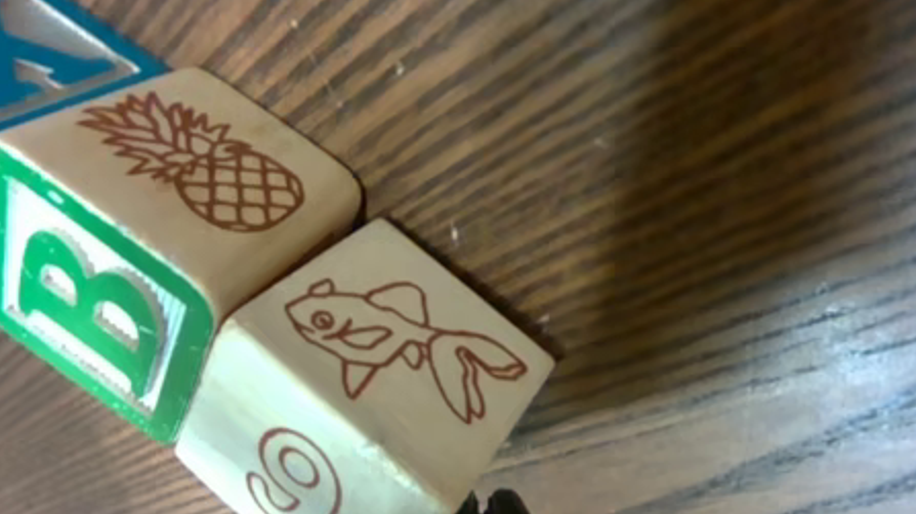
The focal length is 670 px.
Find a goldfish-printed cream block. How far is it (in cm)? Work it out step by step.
Location: (371, 379)
Edge pixels: (242, 310), (466, 496)
Apparent size = √((466 − 242)² + (496 − 310)²) = 291 px
True size ≈ 3.2 cm
Distance from the camera = focal length × true size / apparent size = 670 × 3.2 / 291 = 7.4 cm
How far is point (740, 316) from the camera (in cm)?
8.1
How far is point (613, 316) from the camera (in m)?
0.087
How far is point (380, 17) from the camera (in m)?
0.078
